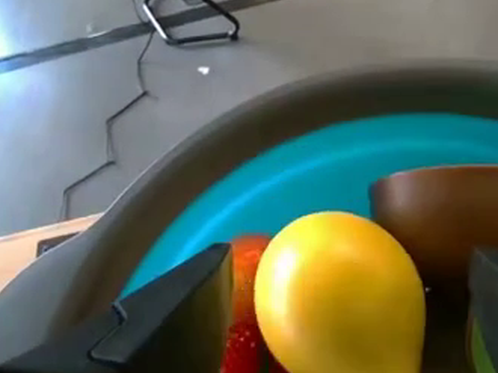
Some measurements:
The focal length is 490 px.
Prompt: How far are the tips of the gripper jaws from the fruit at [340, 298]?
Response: 0.6 centimeters

